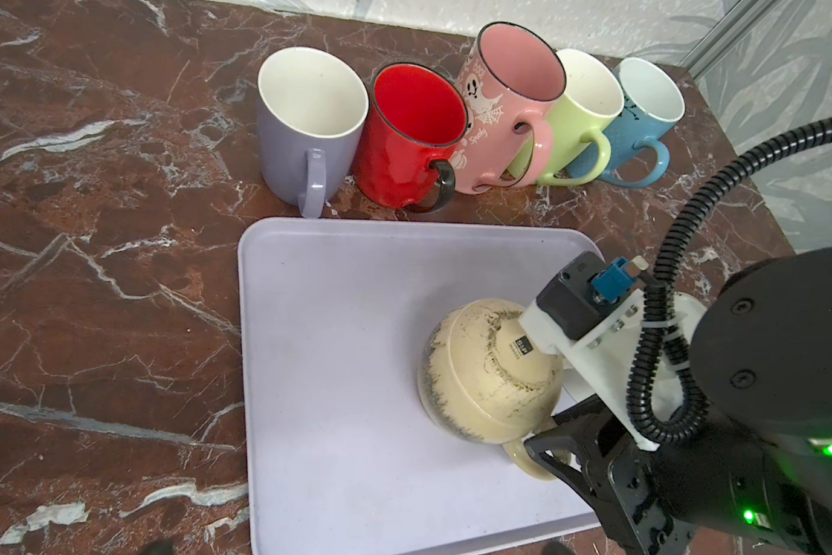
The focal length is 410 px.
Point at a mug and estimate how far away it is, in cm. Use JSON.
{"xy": [314, 98], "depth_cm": 35.1}
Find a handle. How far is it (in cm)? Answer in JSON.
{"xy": [310, 199], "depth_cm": 31.6}
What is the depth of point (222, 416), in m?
0.298
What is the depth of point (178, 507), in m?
0.271
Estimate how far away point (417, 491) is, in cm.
31.3
